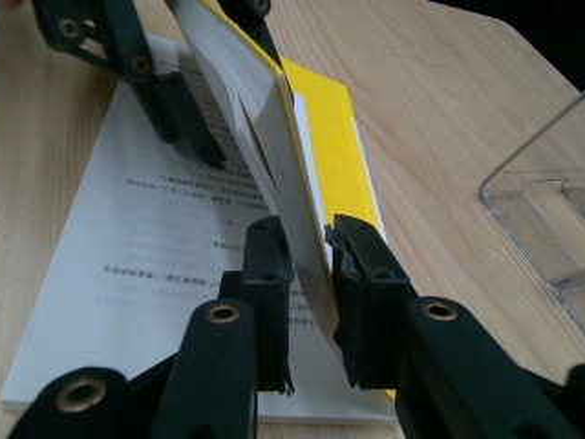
Please estimate how far the spot at (207,271) lies from the open book at (163,238).

~2.5 cm

please estimate depth for the open book at (163,238)

~17.5 cm

Depth to the spot at (328,165), please.

~23.4 cm

how far away is the spot at (158,346) from the spot at (569,288)

~23.5 cm

Estimate the distance between the camera and the spot at (569,288).

~24.2 cm

Can you tell how far the spot at (377,59) is from the camera?

~36.2 cm

How far back from the lens is the spot at (158,346)?

~14.7 cm

